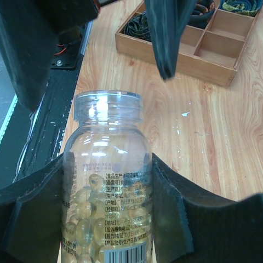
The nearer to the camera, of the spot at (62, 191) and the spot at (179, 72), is the spot at (62, 191).
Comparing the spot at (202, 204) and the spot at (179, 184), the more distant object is the spot at (179, 184).
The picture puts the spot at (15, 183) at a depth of 8.8 cm.
